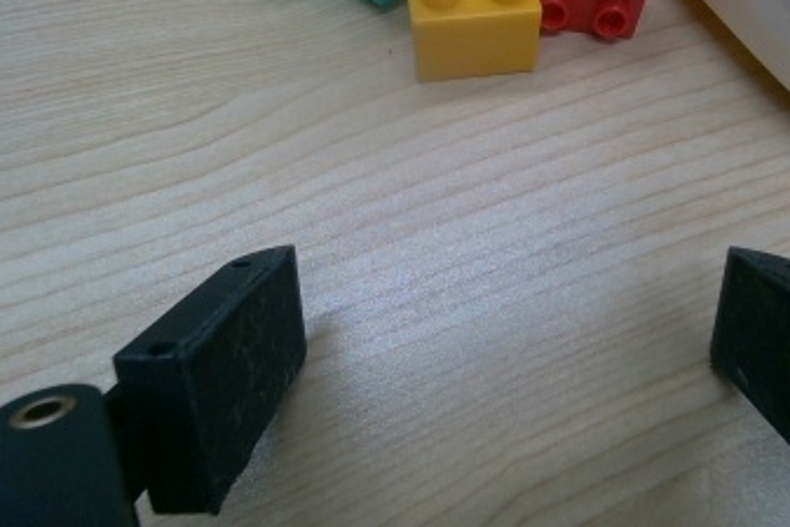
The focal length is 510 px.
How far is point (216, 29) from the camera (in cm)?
14.5
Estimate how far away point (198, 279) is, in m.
0.11
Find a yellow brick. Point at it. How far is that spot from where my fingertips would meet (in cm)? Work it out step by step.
Where the fingertips would meet: at (503, 280), depth: about 11.4 cm
Yellow brick: at (474, 8), depth: about 12.1 cm
Ahead = object depth - fingertip depth = 12.1 - 11.4 = 0.7 cm
Right of the fingertips: about -0.6 cm
Down from the fingertips: about -6.4 cm
Distance = sqrt(ahead^2 + right^2 + down^2) = sqrt(0.7^2 + (-0.6)^2 + (-6.4)^2) = 6.5 cm
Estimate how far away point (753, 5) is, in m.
0.12
